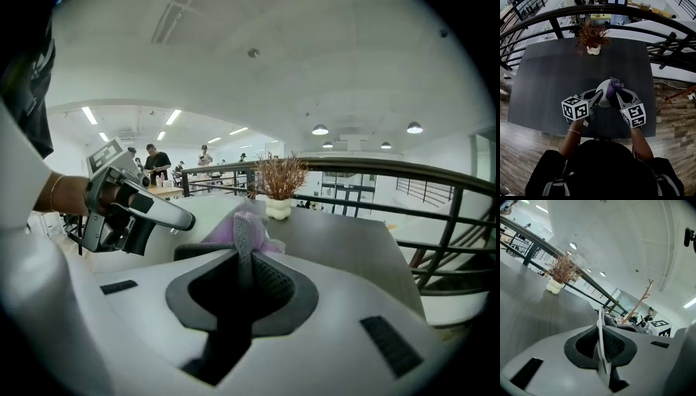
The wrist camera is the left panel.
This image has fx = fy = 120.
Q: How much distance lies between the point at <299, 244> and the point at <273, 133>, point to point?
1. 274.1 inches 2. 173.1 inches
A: 2
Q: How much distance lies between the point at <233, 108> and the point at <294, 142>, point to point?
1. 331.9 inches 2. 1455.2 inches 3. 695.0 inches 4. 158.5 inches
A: 4
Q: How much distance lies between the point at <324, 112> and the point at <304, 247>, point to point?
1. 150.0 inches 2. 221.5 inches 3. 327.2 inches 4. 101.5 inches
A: 2
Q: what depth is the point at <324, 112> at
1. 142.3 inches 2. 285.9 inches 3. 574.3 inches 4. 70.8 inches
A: 1
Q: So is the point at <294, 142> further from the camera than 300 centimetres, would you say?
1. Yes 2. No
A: 1
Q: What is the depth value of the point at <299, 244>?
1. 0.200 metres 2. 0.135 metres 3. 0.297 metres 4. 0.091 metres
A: 3
